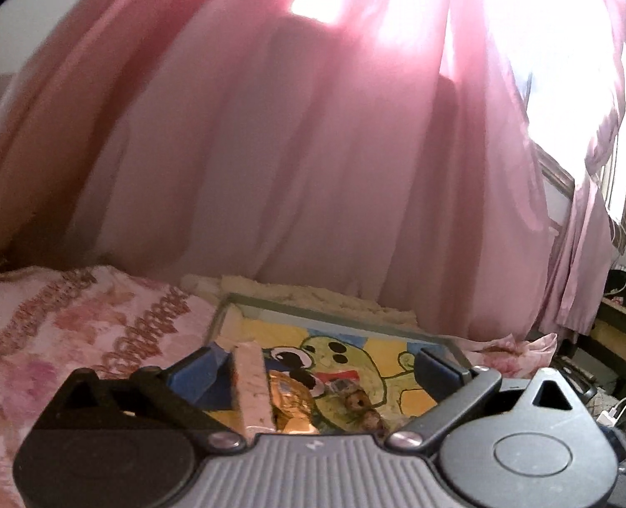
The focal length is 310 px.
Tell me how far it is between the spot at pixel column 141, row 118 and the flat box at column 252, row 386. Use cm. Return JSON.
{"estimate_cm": 38.1}
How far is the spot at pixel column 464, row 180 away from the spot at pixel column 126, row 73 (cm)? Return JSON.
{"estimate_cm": 62.1}
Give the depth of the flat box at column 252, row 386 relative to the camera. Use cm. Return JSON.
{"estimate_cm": 25.0}
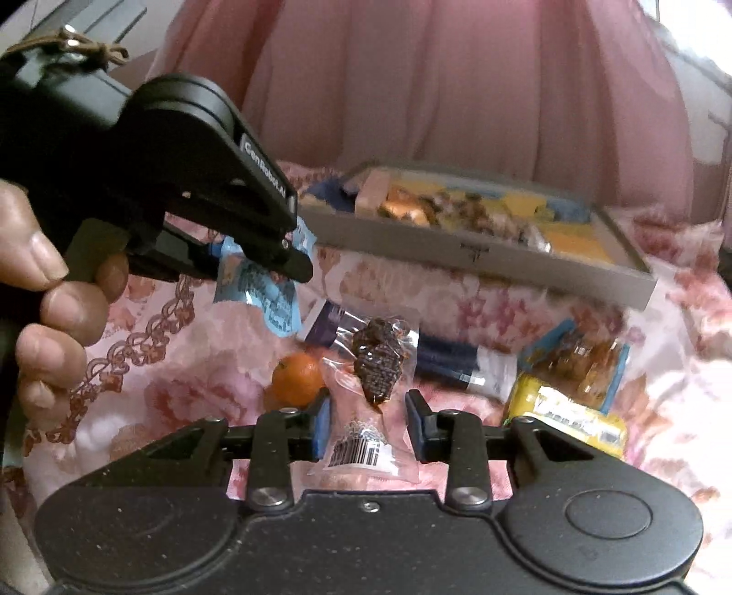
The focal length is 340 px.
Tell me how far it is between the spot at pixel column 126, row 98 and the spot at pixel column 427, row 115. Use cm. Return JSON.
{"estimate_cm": 61.4}
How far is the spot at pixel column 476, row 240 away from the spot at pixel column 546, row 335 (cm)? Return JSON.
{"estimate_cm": 10.2}
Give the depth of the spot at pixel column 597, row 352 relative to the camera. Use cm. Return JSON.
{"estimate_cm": 23.7}
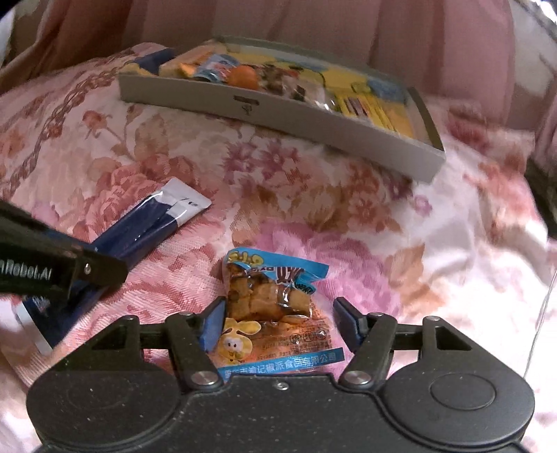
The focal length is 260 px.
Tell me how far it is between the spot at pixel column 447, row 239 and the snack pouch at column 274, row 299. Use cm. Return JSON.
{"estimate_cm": 18.8}
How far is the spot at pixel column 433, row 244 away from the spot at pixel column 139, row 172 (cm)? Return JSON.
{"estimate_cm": 28.1}
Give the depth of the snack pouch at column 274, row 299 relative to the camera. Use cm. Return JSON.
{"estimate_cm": 13.0}
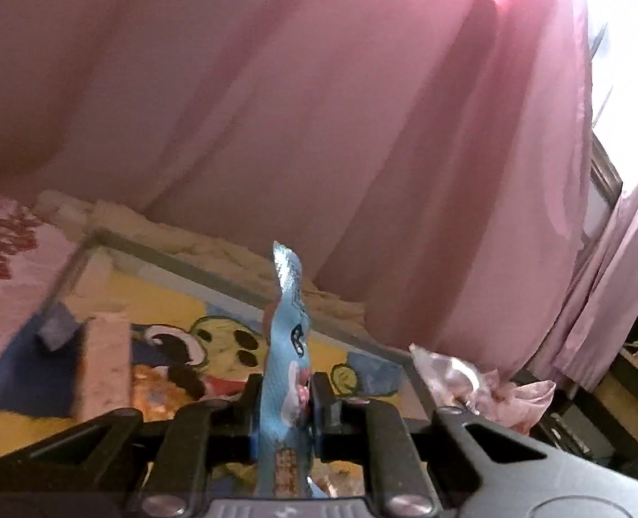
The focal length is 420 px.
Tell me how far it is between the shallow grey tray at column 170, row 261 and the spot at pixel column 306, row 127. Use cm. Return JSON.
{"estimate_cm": 23.2}
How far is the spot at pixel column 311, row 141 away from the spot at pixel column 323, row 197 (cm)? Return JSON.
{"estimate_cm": 7.6}
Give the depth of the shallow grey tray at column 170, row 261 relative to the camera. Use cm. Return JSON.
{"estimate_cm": 35.5}
